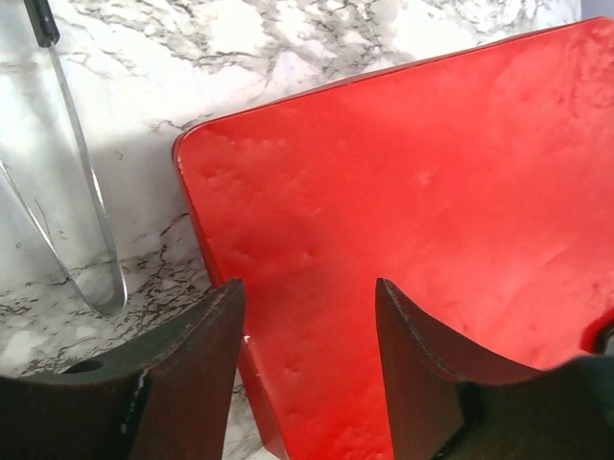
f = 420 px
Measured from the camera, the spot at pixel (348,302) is 18.8 cm away.
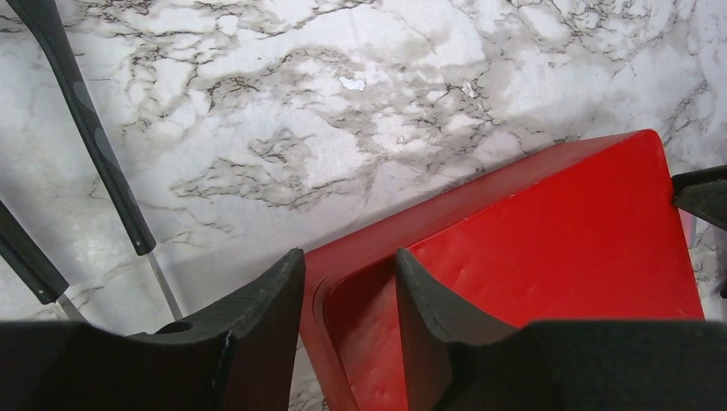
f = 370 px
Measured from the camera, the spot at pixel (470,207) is 18.6 cm away.
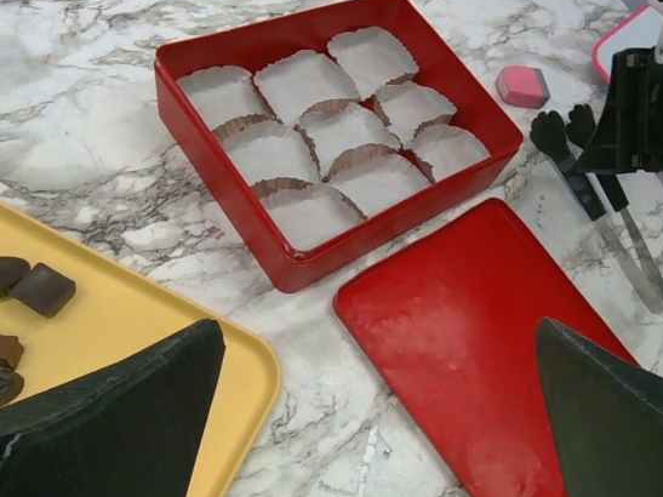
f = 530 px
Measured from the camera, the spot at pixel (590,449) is 9.9 cm away.
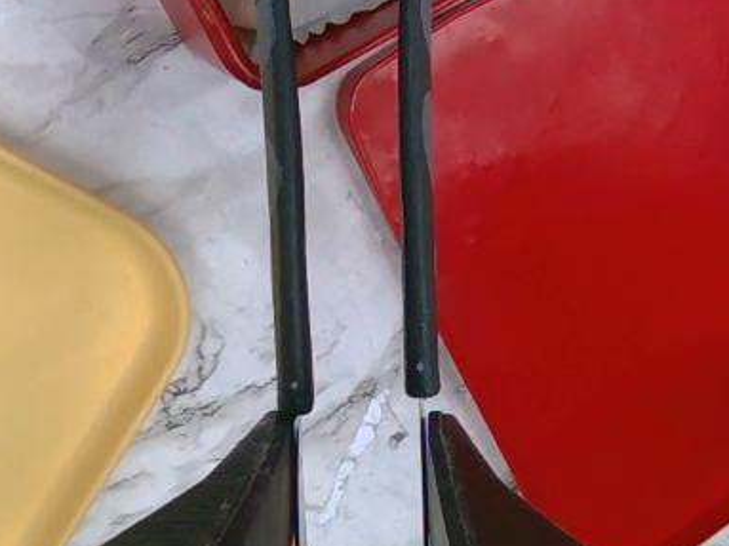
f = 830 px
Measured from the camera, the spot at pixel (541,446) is 30.5 cm away.
